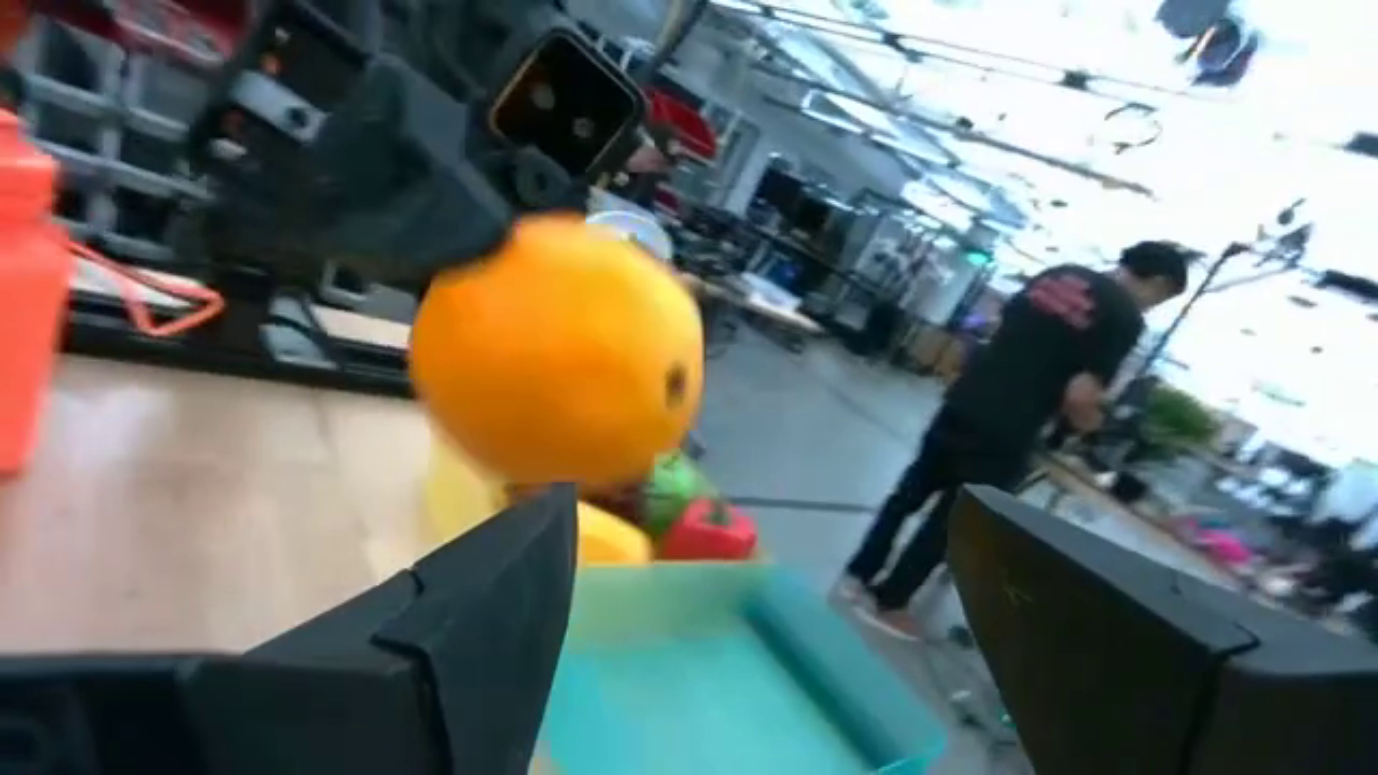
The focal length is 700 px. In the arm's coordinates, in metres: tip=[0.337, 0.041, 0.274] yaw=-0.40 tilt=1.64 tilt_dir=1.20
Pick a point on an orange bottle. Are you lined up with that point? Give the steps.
Orange bottle: pixel (35, 259)
Going straight down, the gripper lands: below the image
Gap right in the image ≈ -0.321 m
Gap up in the image ≈ 0.251 m
Image right, in the arm's axes = (cos(yaw), sin(yaw)) = (cos(-0.40), sin(-0.40)) = (0.921, -0.389)
Image up, in the arm's axes = (-sin(yaw), cos(yaw)) = (0.389, 0.921)
Move = gap right · image right + gap up · image up = -0.321 · (0.921, -0.389) + 0.251 · (0.389, 0.921) = (-0.198, 0.356) m
New position = tip + move = (0.337, 0.041) + (-0.198, 0.356) = (0.139, 0.397) m
Distance to move = √((-0.198)² + 0.356²) = 0.407 m
Lined up (within 0.02 m)? 0.407 ≥ 0.02, so no
